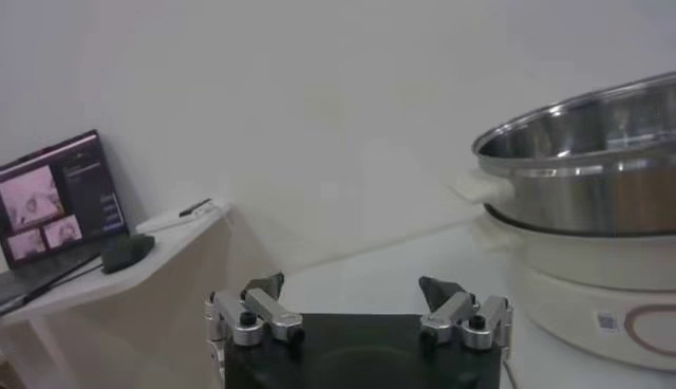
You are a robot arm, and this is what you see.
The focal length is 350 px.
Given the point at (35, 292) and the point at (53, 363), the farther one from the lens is the point at (53, 363).
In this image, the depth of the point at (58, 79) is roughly 773 millimeters.
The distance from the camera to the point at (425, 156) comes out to 722 millimeters.
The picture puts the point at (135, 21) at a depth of 721 millimeters.
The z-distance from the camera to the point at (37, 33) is 752 millimeters.
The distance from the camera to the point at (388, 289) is 620 millimeters.
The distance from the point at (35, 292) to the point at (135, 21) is 549 millimeters.
